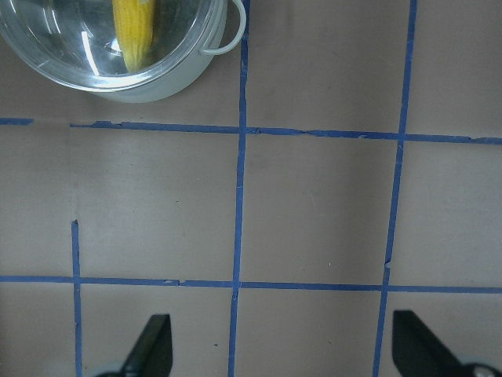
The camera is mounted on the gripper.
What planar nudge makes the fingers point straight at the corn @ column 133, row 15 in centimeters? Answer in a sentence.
Shift it 15.0 cm to the left and 22.7 cm up.
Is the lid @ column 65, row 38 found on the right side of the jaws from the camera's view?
No
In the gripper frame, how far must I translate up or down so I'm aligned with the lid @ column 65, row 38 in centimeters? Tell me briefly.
Should be 20.7 cm up.
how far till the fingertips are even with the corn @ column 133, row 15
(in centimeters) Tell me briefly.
28.6 cm along the approach axis.
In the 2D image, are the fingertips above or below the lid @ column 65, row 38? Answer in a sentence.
The fingertips appear below the lid @ column 65, row 38 in the 2D image.
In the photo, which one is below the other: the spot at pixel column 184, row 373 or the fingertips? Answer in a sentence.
In the photo, the spot at pixel column 184, row 373 is below the fingertips.
